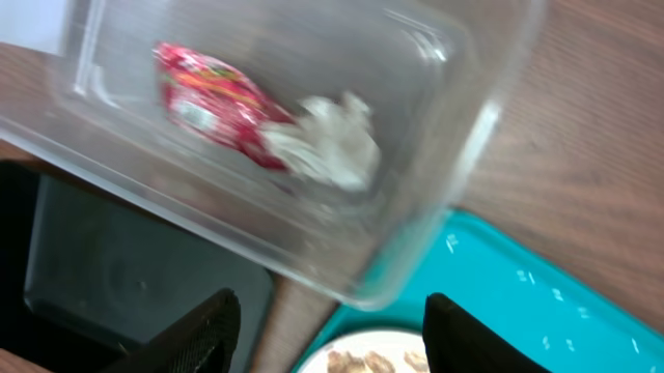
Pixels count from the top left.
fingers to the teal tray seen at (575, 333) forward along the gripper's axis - 12.0 cm
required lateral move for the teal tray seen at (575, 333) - right
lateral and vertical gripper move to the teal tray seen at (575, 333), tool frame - 19.6 cm right and 15.3 cm down
